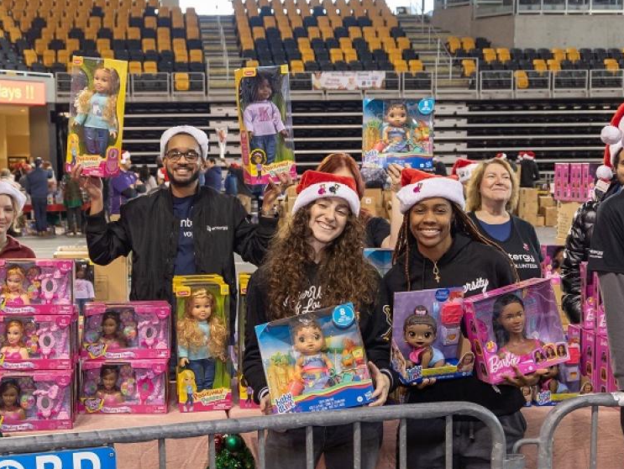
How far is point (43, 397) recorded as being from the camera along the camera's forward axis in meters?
2.74

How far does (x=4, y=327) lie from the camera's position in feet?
8.99

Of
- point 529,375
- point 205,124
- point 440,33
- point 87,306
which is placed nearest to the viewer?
point 529,375

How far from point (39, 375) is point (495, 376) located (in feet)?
4.78

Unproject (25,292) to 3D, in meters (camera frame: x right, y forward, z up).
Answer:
(-0.98, 2.80, -0.20)

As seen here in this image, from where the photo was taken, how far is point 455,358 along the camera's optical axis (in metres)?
2.48

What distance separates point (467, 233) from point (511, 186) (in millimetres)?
1089

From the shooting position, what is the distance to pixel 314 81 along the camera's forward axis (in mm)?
18637

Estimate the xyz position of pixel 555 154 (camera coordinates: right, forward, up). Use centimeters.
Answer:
(557, 2017, 184)

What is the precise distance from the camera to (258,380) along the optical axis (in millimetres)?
2504

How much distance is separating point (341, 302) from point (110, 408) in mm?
980

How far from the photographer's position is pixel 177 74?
61.2 feet

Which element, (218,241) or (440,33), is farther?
(440,33)

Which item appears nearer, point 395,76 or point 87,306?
point 87,306

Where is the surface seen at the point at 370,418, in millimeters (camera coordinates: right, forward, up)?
(143, 2083, -454)

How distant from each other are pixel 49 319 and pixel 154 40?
18.7m

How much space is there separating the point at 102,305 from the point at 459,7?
21319 mm

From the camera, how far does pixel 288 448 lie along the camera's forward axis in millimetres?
2409

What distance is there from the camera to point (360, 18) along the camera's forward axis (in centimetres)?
2300

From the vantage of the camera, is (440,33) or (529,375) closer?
(529,375)

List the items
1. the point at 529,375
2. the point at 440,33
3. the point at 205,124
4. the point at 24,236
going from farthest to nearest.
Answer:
the point at 440,33, the point at 205,124, the point at 24,236, the point at 529,375

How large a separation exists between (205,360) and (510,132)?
714 inches

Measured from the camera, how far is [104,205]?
321cm
